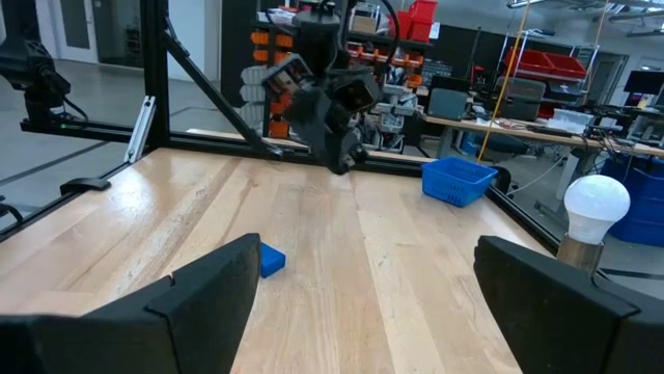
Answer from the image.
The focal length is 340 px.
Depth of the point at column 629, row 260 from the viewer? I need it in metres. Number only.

2.49

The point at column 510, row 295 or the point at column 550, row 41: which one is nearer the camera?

point at column 510, row 295

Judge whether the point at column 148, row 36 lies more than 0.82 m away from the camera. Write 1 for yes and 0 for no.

0

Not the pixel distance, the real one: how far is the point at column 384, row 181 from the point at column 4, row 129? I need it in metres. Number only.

2.78

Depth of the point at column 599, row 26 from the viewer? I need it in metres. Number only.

3.58

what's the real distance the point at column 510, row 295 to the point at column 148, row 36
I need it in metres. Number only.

0.76

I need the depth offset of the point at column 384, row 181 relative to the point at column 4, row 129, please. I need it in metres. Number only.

-1.50

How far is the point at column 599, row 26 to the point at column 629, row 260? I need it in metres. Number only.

2.61

